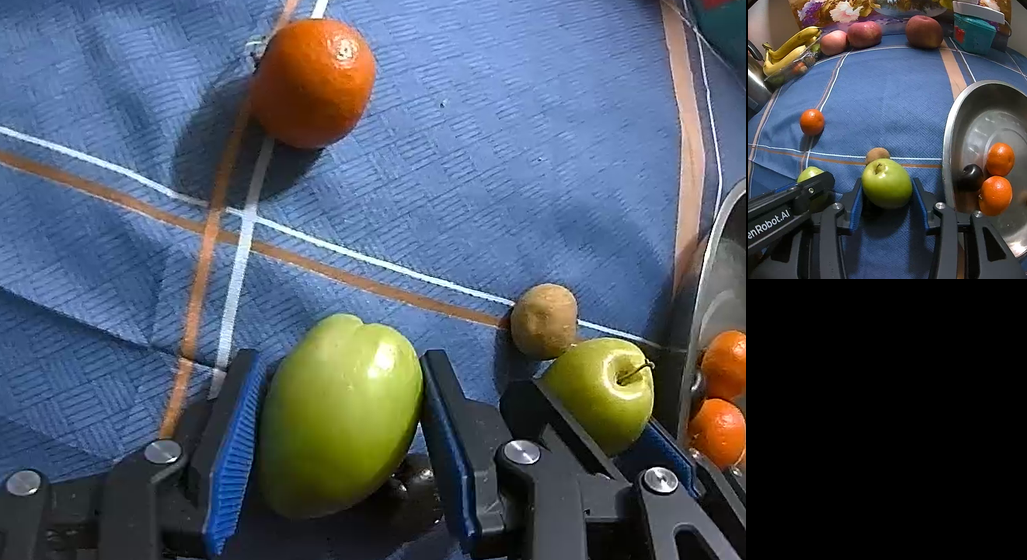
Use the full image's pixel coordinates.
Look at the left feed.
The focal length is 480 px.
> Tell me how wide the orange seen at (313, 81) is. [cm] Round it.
3 cm wide.
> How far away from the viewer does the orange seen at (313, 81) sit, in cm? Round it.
It's about 11 cm away.
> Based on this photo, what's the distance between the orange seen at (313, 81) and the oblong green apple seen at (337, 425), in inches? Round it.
About 3 in, straight-line.
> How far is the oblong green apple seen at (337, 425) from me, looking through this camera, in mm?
Close to 96 mm.
